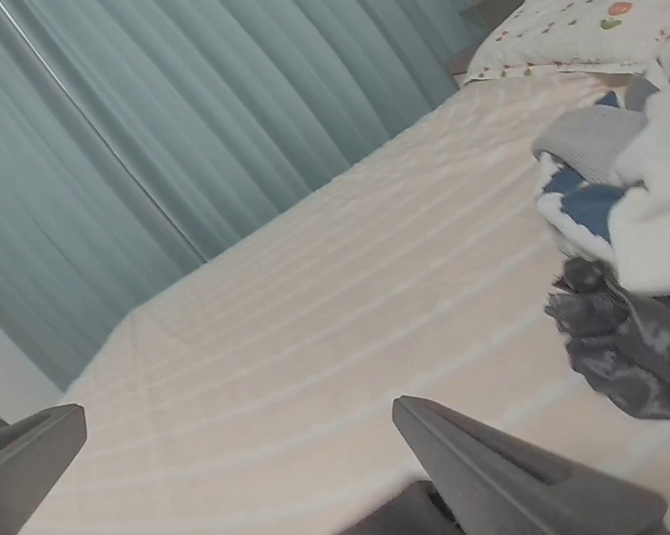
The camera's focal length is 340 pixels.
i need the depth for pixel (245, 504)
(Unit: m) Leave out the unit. 0.294
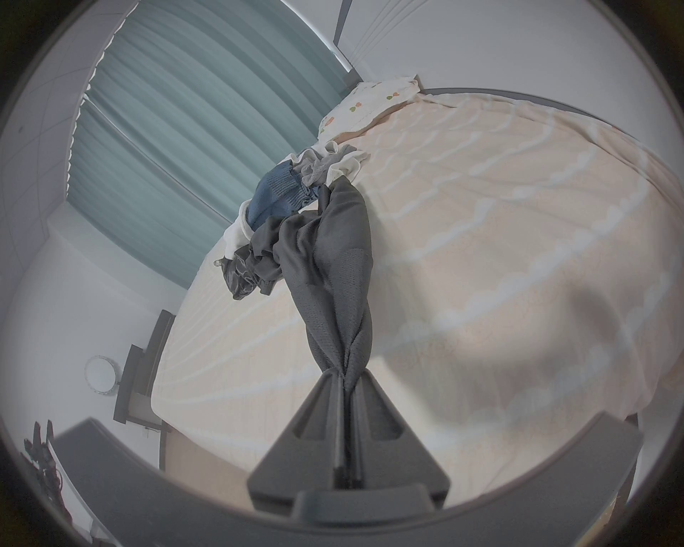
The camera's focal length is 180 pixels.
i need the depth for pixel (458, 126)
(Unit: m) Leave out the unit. 0.242
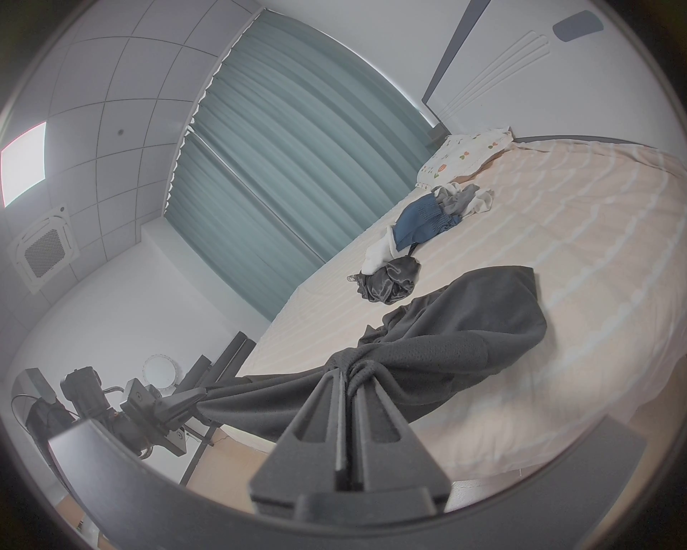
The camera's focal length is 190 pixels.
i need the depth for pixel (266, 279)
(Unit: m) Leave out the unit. 2.521
